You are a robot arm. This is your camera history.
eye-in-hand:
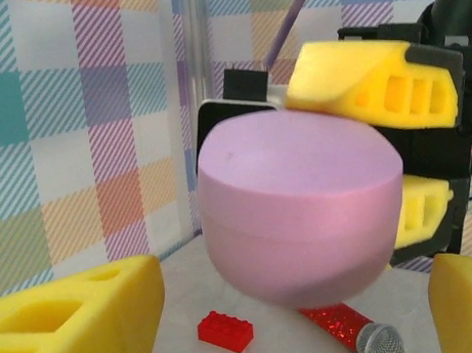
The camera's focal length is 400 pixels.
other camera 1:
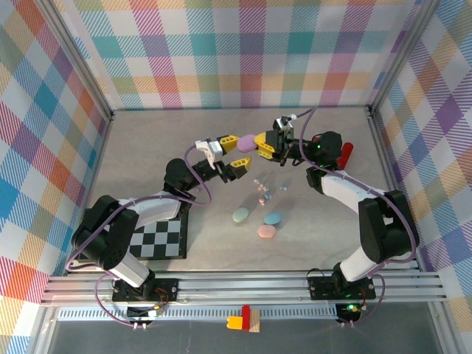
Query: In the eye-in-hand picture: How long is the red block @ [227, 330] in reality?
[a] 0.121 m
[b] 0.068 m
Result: [b]
